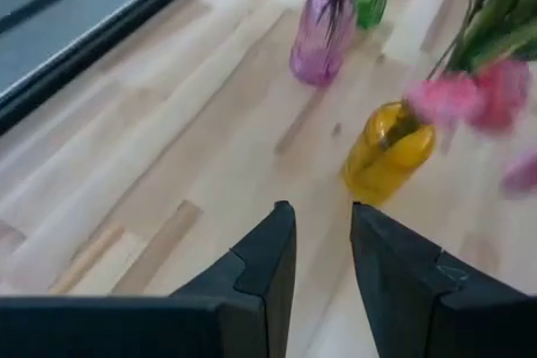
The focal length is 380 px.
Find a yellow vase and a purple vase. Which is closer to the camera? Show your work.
Yellow vase: at (376, 170), depth: about 35.1 cm
Purple vase: at (320, 49), depth: about 42.2 cm
Comparison: 35.1 < 42.2
Closer: yellow vase
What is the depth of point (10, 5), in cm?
156.6
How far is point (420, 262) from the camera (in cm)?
6.9
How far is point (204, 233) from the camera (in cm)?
35.0
